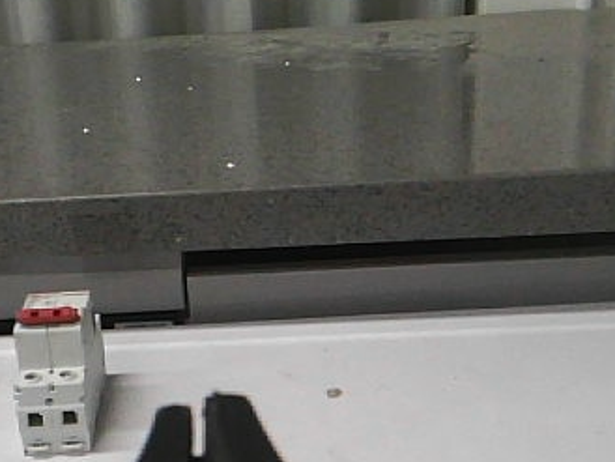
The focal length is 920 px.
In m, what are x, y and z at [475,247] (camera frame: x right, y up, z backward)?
(0.108, -0.011, -0.614)

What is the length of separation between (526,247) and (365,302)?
0.355 feet

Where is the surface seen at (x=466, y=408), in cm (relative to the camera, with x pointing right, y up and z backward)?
(8.4, -9.5, -51.0)

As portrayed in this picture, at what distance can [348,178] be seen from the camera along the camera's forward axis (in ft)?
1.899

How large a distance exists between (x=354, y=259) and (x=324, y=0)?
1.944 ft

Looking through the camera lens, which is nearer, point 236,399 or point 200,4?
point 236,399

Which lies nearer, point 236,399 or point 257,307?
point 236,399

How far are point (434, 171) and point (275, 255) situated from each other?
0.377 feet

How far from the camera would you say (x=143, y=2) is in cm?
108.2

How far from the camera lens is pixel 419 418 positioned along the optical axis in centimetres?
50.2

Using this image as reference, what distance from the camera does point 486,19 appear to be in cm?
112.8

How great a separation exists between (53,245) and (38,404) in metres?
0.134

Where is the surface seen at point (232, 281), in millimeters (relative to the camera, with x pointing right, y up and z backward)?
(-49, -33, -599)

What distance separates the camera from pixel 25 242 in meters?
0.558

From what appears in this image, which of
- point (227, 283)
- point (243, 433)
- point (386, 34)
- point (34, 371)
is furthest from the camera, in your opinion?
point (386, 34)

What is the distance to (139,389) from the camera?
1.736ft

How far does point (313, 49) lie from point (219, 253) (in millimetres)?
441

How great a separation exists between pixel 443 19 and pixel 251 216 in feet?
2.139

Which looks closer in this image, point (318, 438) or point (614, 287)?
point (318, 438)

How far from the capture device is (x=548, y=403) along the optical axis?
51.6 cm

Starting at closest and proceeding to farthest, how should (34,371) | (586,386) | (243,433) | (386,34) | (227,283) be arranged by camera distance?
(243,433) → (34,371) → (586,386) → (227,283) → (386,34)

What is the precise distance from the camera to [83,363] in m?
0.469

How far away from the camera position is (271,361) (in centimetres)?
55.9
